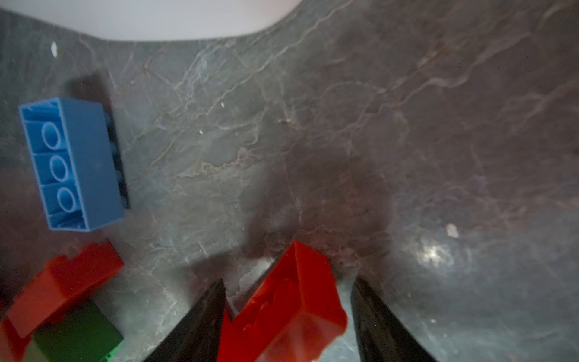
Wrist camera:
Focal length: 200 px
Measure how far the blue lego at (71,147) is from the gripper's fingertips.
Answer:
approximately 4.8 inches
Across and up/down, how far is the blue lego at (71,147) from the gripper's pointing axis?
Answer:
left 4.1 inches / up 2.1 inches
